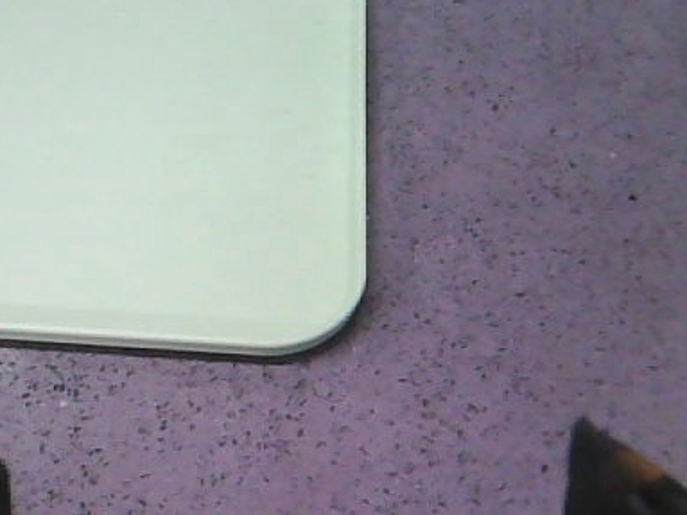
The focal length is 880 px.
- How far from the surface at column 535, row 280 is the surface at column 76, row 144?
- 18.9 cm
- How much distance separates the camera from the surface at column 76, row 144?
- 35.6 cm
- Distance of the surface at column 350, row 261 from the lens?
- 32.2 cm
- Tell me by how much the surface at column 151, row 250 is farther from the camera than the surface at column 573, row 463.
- 21.0 cm
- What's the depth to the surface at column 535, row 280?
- 33.2 cm
